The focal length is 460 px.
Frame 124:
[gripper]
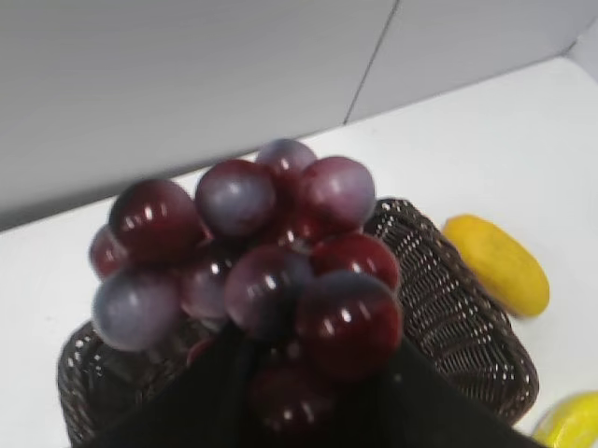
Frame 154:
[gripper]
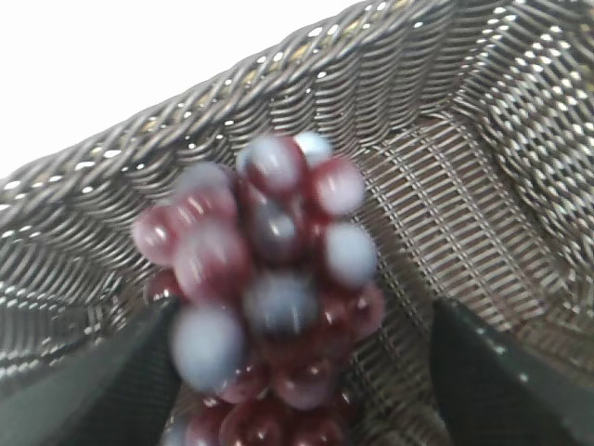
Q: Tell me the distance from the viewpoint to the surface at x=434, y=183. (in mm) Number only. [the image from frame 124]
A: 612
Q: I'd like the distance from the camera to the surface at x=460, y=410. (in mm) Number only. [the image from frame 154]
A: 101
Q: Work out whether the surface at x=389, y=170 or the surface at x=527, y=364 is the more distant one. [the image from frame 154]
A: surface at x=389, y=170
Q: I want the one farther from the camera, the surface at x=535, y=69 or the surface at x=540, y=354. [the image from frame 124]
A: surface at x=535, y=69
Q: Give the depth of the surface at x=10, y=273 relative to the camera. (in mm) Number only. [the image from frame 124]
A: 393
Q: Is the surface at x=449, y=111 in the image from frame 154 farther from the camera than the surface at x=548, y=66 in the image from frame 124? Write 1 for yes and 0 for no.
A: 0
